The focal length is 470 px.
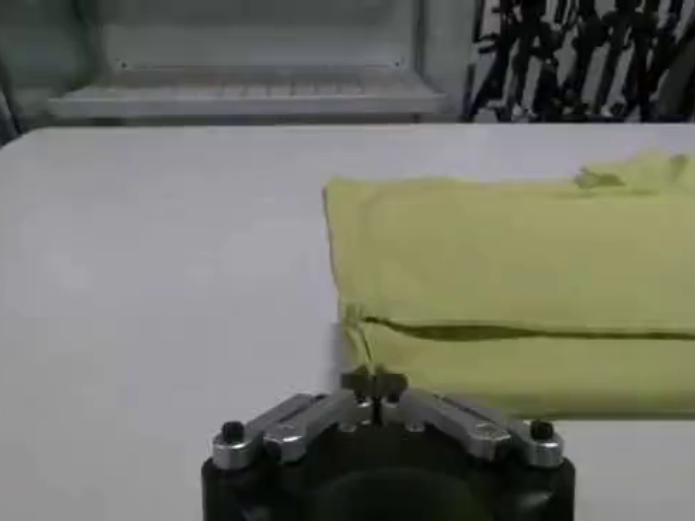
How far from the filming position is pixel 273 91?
1138 millimetres

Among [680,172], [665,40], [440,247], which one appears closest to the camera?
[440,247]

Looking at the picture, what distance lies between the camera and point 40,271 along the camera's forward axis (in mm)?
341

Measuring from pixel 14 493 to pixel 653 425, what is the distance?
29.7 centimetres

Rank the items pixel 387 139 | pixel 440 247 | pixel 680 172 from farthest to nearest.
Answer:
pixel 387 139 → pixel 680 172 → pixel 440 247

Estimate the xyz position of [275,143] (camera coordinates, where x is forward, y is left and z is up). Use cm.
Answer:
(60.3, 9.3, 15.0)

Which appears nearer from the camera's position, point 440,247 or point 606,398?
point 606,398

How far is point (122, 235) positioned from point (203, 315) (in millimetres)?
139

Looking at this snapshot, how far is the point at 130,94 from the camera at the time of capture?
109.6cm

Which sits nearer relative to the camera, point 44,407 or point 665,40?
point 44,407

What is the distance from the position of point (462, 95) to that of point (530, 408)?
91.1cm

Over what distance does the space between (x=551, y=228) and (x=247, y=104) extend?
2.766ft

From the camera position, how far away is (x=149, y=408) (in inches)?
9.24

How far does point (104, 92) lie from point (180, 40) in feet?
1.07

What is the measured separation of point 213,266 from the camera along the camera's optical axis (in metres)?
0.35

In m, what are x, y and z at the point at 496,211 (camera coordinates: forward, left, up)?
(0.431, -0.137, 0.045)

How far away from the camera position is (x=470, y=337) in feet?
0.93

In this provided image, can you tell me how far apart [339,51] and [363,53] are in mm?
72

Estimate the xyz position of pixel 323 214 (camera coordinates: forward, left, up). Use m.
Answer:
(0.428, 0.022, 0.042)

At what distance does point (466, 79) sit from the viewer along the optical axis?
994mm

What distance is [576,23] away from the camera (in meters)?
1.19

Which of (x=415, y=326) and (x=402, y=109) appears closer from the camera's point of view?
(x=415, y=326)

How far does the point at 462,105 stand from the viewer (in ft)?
3.37
